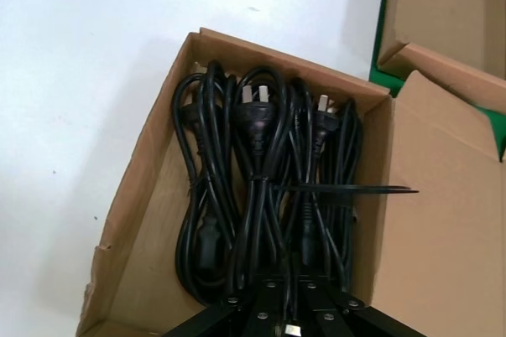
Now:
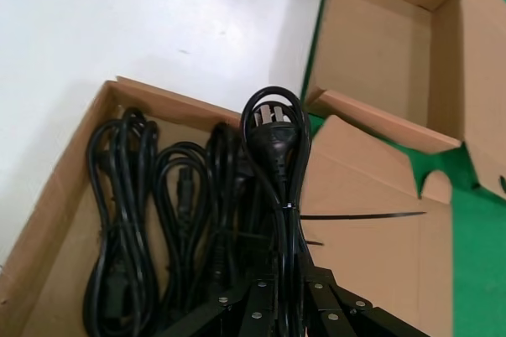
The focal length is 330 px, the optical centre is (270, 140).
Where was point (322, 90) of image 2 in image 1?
[403, 44]
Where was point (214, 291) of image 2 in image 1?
[307, 245]
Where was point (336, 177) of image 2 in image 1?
[421, 134]
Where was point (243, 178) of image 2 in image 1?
[325, 133]
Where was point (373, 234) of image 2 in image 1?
[458, 194]
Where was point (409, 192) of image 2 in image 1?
[490, 154]
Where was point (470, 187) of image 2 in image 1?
out of view
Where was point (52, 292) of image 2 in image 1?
[144, 244]
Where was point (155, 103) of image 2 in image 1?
[236, 57]
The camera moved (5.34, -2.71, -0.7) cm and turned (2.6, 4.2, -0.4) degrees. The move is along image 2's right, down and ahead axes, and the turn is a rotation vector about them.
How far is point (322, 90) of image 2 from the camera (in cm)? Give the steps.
Same point in image 1: (403, 44)
Lens distortion: small
Corrected for the turn = (403, 44) rotated by (-2.6, -4.2, 0.4) degrees = (375, 63)
Disparity in x = 375 - 322 = 53 px
Pixels from centre = 375 - 270 = 105 px
Depth = (focal length * move right - pixels from centre * move ahead) / disparity = (330 * 5.34 - 105 * (-0.7)) / 53 = (1762.2 - (-73.5)) / 53 = 1835.7 / 53 = 34.6 cm
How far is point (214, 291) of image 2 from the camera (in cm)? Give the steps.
Same point in image 1: (307, 245)
Lens distortion: small
Corrected for the turn = (307, 245) rotated by (-2.6, -4.2, 0.4) degrees = (282, 261)
Disparity in x = 282 - 214 = 68 px
Pixels from centre = 282 - 270 = 12 px
Depth = (focal length * move right - pixels from centre * move ahead) / disparity = (330 * 5.34 - 12 * (-0.7)) / 68 = (1762.2 - (-8.4)) / 68 = 1770.6 / 68 = 26.0 cm
